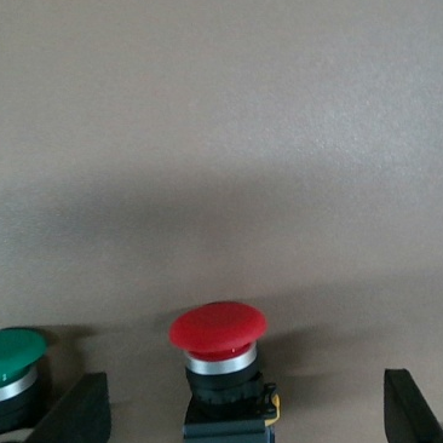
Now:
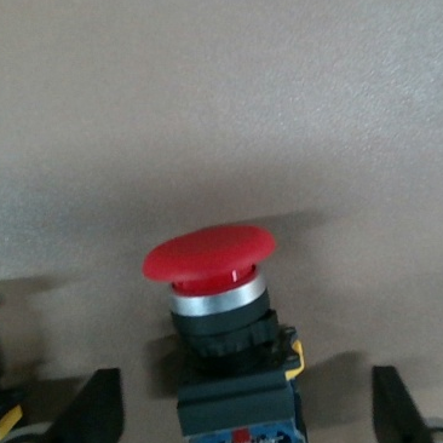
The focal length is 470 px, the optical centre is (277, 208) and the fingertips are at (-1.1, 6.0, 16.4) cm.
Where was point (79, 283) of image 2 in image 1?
[116, 333]
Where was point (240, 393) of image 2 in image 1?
[230, 433]
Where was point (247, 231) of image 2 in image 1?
[249, 312]
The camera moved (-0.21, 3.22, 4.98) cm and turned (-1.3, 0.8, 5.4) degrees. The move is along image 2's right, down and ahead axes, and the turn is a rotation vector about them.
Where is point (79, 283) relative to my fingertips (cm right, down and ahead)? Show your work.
Match in image 1: (116, 333)
Lens distortion: small
With the camera's turn undone = (116, 333) rotated by (1.3, -0.8, -5.4) degrees = (122, 337)
Parallax in y = 337 - 283 = 54 px
Pixels from centre = 337 - 208 = 129 px
Depth = (focal length × move down - pixels from centre × move ahead) / parallax = (470 × 3.22 - 129 × 4.98) / 54 = (1513.4 - 642.42) / 54 = 870.98 / 54 = 16.1 cm
Right of the camera = (x - centre x) × depth / focal length = (79 - 277) × 16.1 / 470 = -6.8 cm
Down from the camera = (y - centre y) × depth / focal length = (283 - 208) × 16.1 / 470 = 2.6 cm
Offset = (right, down, depth) - fingertips = (-6.8, 2.6, 16.1) - (-1.1, 6.0, 16.4) = (-5.7, -3.4, -0.3) cm
Between the fingers? no
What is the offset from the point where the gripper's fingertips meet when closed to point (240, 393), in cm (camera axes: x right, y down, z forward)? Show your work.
Match in image 1: (230, 433)
Lens distortion: small
With the camera's turn undone = (230, 433) rotated by (1.3, -0.8, -5.4) degrees = (245, 424)
Parallax in y = 424 - 393 = 31 px
Pixels from centre = 424 - 208 = 216 px
Depth = (focal length × move down - pixels from centre × move ahead) / parallax = (470 × 3.22 - 216 × 4.98) / 31 = (1513.4 - 1075.68) / 31 = 437.72 / 31 = 14.1 cm
Right of the camera = (x - centre x) × depth / focal length = (240 - 277) × 14.1 / 470 = -1.1 cm
Down from the camera = (y - centre y) × depth / focal length = (393 - 208) × 14.1 / 470 = 5.5 cm
Offset = (right, down, depth) - fingertips = (-1.1, 5.5, 14.1) - (-1.1, 6.0, 16.4) = (0.0, -0.5, -2.3) cm
Between the fingers? yes
